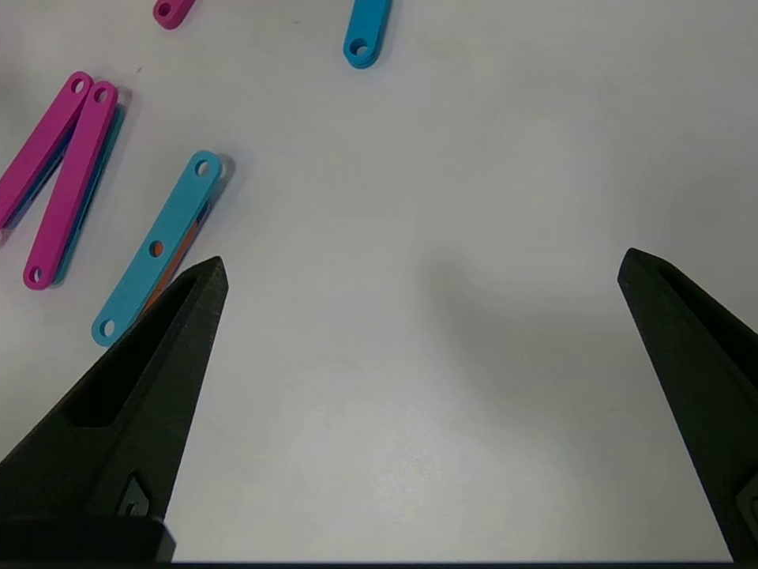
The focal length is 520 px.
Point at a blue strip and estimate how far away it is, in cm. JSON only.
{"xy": [185, 206], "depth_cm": 27.4}
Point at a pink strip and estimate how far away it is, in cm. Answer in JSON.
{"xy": [30, 160], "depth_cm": 30.9}
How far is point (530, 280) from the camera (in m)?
0.23
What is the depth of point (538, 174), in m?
0.24
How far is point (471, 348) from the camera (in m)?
0.23
